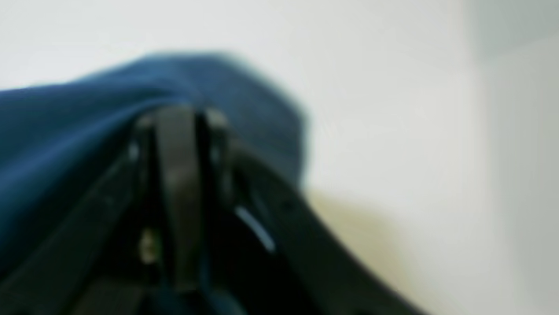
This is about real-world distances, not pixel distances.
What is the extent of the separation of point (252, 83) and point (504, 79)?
15.0 cm

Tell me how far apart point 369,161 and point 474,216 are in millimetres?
61

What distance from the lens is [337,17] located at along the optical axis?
311 millimetres

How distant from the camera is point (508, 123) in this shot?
277 mm

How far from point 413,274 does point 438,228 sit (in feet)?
0.10

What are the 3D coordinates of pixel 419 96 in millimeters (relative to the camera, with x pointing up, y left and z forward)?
(37, -83, 285)

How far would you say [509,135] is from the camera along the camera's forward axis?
0.27m

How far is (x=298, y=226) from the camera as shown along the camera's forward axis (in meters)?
0.08

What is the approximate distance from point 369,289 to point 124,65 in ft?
0.91

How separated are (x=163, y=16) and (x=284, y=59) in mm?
100

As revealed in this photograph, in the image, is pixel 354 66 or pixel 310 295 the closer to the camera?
pixel 310 295

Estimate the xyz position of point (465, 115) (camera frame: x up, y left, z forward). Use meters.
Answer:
(0.024, -0.107, 0.280)

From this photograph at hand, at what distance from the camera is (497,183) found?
26.3 centimetres

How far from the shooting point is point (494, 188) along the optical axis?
0.26m

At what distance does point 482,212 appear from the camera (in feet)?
0.84

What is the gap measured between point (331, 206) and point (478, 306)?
0.09m

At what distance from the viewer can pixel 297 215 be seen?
81mm

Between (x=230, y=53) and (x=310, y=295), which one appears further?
(x=230, y=53)

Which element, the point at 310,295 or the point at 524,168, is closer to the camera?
the point at 310,295

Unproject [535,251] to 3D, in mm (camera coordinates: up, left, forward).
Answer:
(-49, -129, 249)

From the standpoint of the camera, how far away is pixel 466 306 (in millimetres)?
237
